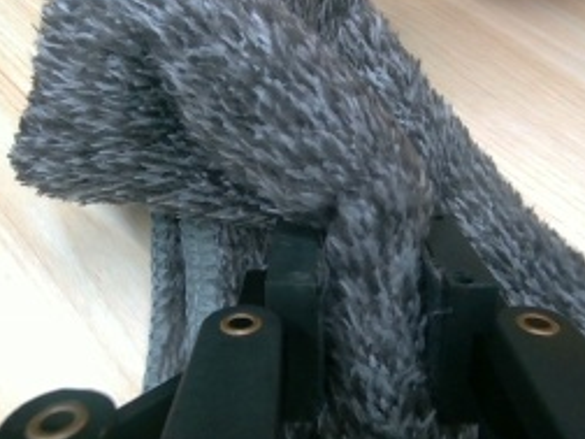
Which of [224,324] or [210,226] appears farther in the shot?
[210,226]

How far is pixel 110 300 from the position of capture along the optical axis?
12.6 cm

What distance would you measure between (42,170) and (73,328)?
0.143ft

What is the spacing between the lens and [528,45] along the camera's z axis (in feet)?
0.48

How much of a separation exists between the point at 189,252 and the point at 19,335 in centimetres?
5.2

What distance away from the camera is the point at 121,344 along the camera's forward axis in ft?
0.39

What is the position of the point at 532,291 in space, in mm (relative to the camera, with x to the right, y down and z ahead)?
(47, 14, 95)

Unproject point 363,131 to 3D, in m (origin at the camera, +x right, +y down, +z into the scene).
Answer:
(0.012, -0.015, 0.083)

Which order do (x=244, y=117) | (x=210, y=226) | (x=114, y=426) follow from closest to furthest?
(x=114, y=426) < (x=244, y=117) < (x=210, y=226)

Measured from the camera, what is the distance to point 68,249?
0.436 ft

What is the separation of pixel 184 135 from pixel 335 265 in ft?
0.13

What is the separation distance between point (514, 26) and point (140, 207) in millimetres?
122

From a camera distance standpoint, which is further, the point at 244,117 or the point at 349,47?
the point at 349,47

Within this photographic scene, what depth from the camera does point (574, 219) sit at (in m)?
0.12

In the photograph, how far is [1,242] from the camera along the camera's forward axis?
0.14m

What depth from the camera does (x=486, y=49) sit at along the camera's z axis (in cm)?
14.7

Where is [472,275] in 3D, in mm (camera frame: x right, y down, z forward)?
(27, 8, 75)

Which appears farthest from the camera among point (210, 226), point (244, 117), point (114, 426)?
point (210, 226)

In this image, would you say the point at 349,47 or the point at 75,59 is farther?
the point at 349,47

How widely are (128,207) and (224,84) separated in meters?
0.06

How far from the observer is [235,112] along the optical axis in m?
0.08

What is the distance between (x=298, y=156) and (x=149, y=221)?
0.06 meters

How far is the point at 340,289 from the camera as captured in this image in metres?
0.08
